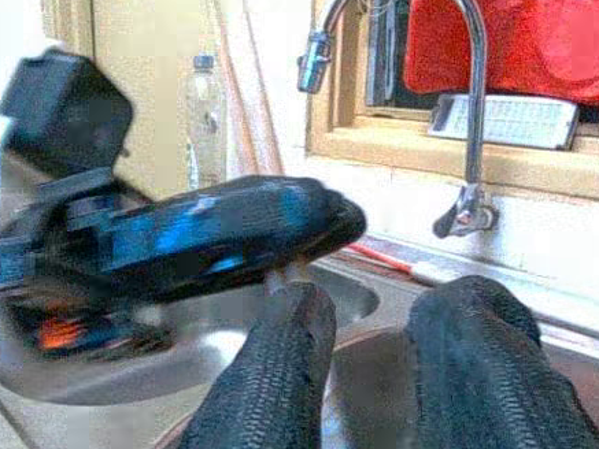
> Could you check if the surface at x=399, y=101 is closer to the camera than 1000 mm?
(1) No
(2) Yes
(2) Yes
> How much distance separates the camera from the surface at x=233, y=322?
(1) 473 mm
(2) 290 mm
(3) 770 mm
(3) 770 mm
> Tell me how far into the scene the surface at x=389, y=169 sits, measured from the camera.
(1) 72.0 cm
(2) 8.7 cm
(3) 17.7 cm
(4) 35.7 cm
(1) 72.0 cm
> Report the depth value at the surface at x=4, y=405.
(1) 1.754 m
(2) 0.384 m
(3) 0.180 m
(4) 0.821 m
(2) 0.384 m
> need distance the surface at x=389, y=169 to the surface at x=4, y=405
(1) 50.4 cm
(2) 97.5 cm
(1) 50.4 cm
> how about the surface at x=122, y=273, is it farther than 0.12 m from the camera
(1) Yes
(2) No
(1) Yes
